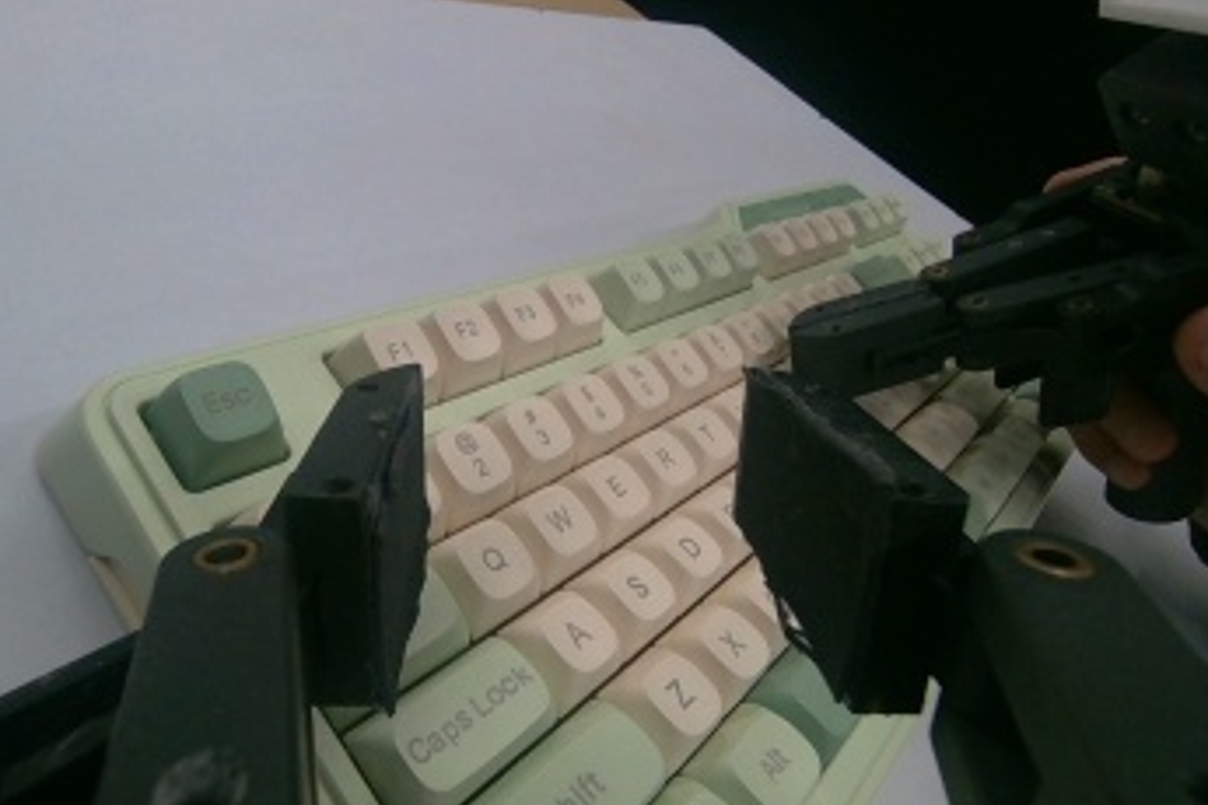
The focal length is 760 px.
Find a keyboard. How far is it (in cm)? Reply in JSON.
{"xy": [618, 708], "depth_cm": 12.8}
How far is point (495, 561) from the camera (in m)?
0.136
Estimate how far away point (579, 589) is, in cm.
14.2
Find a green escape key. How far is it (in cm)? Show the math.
Position in the image: (211, 418)
Edges: (163, 446), (269, 401)
Span in the image = sqrt((269 - 163)^2 + (446 - 401)^2) = 115 px
Physical span ≈ 1.9 cm
Distance = focal length * physical span / span in the image = 760 * 1.9 / 115 = 12.6 cm
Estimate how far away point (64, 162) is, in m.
0.211
